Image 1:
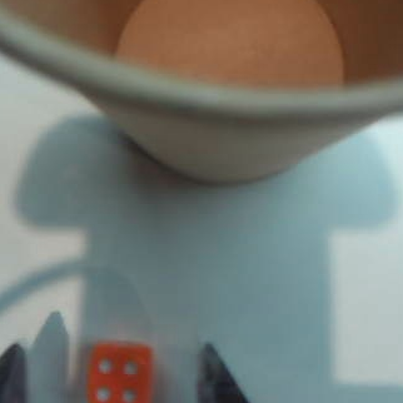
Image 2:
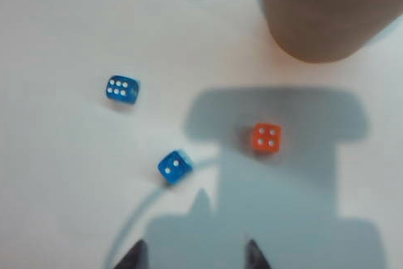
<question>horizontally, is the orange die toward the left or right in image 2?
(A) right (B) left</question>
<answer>A</answer>
